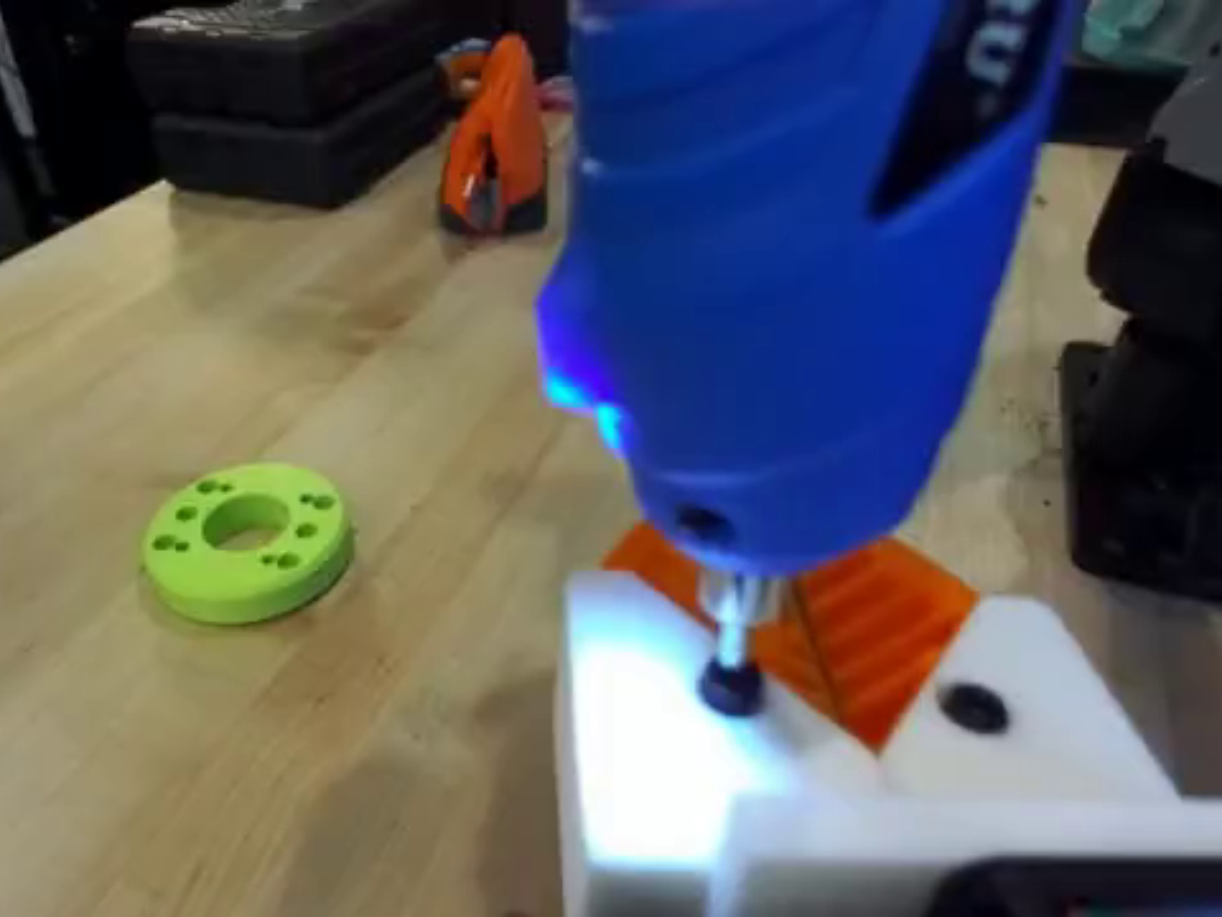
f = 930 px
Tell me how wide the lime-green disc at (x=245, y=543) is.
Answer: ~85 millimeters
